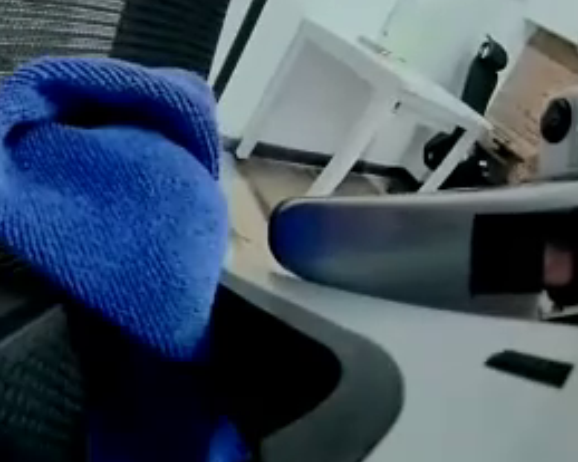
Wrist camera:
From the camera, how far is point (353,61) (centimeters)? ~114.7 centimeters
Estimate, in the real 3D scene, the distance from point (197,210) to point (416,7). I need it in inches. ~76.6 inches
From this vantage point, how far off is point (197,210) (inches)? ~3.2 inches
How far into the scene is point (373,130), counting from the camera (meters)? ~1.159 meters
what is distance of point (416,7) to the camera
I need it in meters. ~1.543 meters
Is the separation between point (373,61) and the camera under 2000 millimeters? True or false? true
